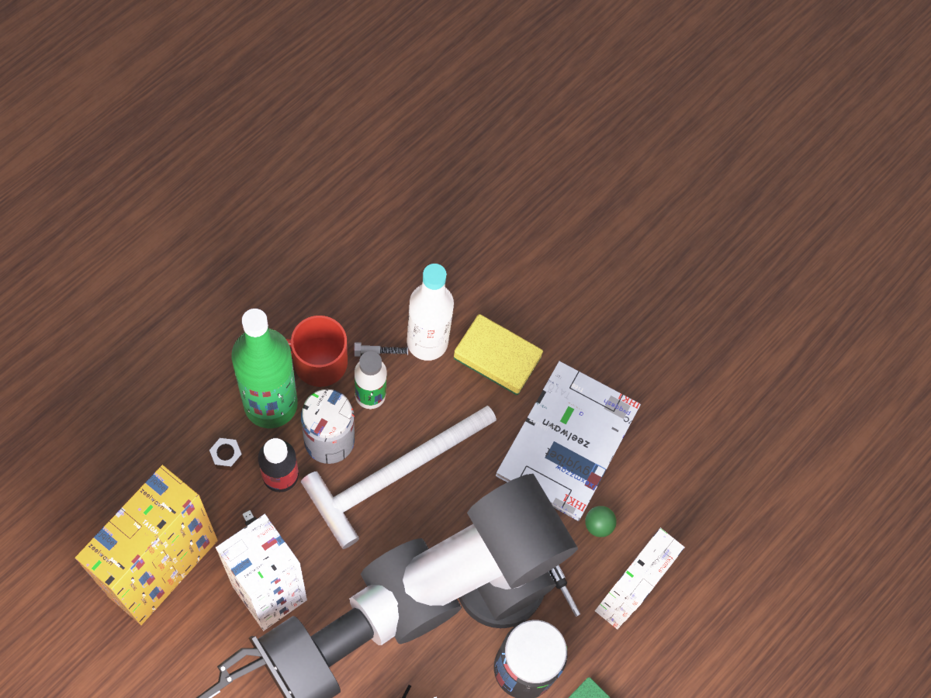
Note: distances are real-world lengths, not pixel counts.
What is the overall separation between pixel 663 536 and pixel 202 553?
2.010ft

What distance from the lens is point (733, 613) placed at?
1885 mm

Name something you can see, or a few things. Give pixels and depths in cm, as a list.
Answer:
- bottle (264,372): 175.5 cm
- box (263,571): 163.8 cm

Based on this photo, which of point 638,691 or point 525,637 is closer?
point 525,637

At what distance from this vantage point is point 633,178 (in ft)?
6.972

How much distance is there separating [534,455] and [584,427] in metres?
0.083

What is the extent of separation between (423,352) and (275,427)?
0.764ft

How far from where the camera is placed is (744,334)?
2.040 m

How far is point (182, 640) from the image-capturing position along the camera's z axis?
5.979 feet

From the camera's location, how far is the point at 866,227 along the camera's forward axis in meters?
2.120

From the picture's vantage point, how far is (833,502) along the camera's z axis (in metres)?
1.953

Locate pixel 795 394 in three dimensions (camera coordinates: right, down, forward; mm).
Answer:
(480, 66, 2010)

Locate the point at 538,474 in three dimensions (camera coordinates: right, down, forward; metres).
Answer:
(0.102, 0.174, 1.922)

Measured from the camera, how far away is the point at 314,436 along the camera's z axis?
182.6 cm

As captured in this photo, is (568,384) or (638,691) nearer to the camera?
(638,691)

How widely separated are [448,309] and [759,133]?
64.1cm

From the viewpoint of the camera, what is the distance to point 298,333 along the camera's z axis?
1931 mm
